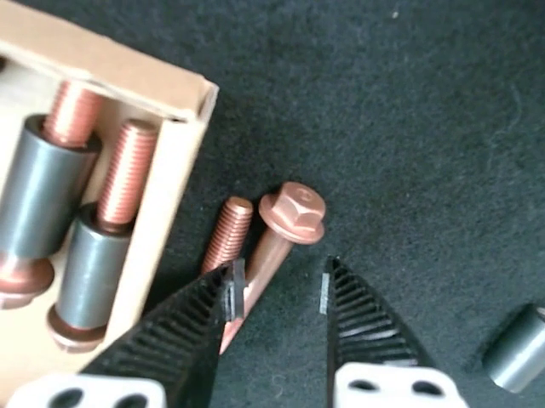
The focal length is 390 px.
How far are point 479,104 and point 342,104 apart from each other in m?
0.051

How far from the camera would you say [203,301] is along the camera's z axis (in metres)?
0.105

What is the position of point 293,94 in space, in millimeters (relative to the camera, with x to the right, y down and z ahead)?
(10, -36, 136)

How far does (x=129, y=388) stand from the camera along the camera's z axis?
2.80 inches

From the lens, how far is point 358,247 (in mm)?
169

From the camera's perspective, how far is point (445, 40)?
0.131 metres

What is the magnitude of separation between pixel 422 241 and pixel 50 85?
0.155 metres

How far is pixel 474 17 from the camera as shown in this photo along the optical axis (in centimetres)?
12.8

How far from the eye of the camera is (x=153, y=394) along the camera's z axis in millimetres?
72

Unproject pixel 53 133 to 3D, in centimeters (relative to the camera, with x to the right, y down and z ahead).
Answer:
(-6.2, -1.9, 11.4)

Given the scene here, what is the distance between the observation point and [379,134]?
0.146 meters

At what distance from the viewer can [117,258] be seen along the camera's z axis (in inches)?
5.10

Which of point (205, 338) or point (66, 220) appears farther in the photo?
point (66, 220)

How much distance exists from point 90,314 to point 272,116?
9.6cm

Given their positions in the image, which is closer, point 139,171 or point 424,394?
point 424,394

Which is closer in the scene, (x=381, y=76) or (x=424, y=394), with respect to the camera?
(x=424, y=394)

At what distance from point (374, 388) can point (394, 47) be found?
0.107 meters
